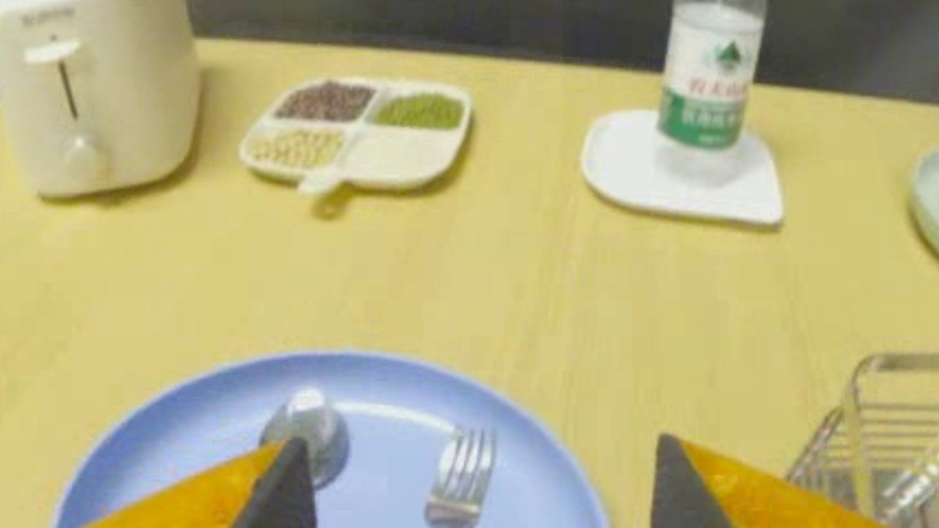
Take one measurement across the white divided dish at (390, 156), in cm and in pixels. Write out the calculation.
Physical size ≈ 16.7 cm
Opposite edges: (246, 134), (467, 134)
Size in pixels = 467 - 246 = 221 px
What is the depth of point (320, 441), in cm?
27.6
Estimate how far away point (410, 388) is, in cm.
29.9
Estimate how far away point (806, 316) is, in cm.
36.3
